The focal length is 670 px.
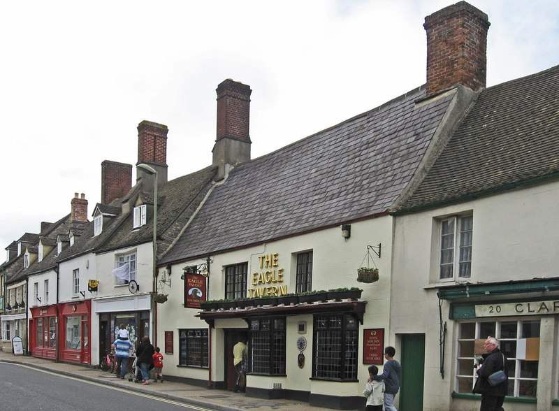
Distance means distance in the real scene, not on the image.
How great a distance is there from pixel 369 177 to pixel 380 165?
18.3 inches

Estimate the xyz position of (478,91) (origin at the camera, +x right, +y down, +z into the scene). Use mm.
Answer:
(5343, -3052, 18094)

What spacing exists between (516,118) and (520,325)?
18.4ft

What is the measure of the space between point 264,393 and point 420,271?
651 cm

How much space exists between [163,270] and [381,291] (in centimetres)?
1198

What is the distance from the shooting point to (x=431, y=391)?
1388cm

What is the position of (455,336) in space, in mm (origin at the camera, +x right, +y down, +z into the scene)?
(3524, 2628, 13500)

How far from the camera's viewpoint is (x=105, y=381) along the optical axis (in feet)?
74.8

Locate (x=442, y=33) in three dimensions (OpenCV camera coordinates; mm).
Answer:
(4382, -4626, 18078)

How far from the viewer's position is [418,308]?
14430 millimetres

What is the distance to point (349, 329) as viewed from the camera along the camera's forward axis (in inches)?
643

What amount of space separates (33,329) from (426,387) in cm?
3240

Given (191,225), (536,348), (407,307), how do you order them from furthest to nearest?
(191,225)
(407,307)
(536,348)

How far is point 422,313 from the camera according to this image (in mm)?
14320

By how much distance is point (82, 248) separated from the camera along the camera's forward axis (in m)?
34.2

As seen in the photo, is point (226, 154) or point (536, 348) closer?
point (536, 348)

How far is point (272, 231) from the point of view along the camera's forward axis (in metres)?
19.8

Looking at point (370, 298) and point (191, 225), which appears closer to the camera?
point (370, 298)

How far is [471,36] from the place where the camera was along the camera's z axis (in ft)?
58.4

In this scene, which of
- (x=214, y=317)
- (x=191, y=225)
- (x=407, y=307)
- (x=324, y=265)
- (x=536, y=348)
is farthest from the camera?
(x=191, y=225)

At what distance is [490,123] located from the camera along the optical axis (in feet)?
53.7

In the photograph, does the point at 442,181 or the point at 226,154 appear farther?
the point at 226,154

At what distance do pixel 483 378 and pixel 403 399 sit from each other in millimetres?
5027
